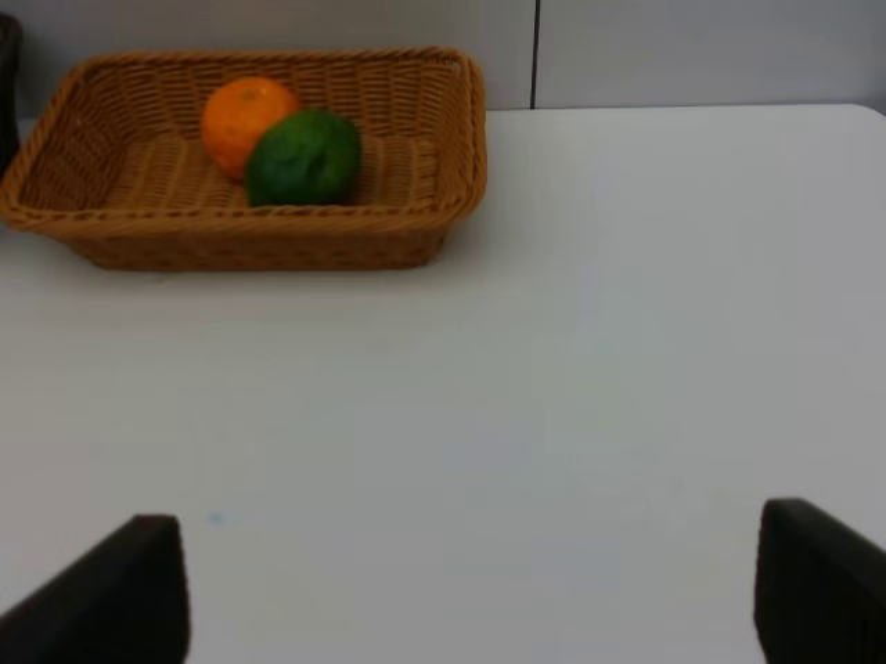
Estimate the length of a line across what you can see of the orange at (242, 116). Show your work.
Physical span ≈ 6.8 cm
Edges: (211, 155), (273, 80)
Span in pixels = √((273 − 211)² + (155 − 80)²) = 97 px
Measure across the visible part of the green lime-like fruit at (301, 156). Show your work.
Physical span ≈ 7.0 cm
Edges: (249, 157), (359, 155)
Span in pixels = √((359 − 249)² + (157 − 155)²) = 110 px
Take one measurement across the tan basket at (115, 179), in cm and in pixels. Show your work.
Physical span ≈ 29.7 cm
Edges: (13, 165), (485, 157)
Span in pixels = √((485 − 13)² + (165 − 157)²) = 472 px
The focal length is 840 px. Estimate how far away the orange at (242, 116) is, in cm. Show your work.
Depth = focal length × physical span ÷ span in pixels = 840 × 6.8 ÷ 97 = 58.9 cm
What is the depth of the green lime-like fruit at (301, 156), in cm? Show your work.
Depth = focal length × physical span ÷ span in pixels = 840 × 7.0 ÷ 110 = 53.5 cm
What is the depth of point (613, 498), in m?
0.430
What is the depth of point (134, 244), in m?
0.521
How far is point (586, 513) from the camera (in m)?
0.424
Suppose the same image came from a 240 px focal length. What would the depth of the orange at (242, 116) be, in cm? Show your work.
Depth = focal length × physical span ÷ span in pixels = 240 × 6.8 ÷ 97 = 16.8 cm
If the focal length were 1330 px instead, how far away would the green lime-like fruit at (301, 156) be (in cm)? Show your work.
Depth = focal length × physical span ÷ span in pixels = 1330 × 7.0 ÷ 110 = 84.6 cm
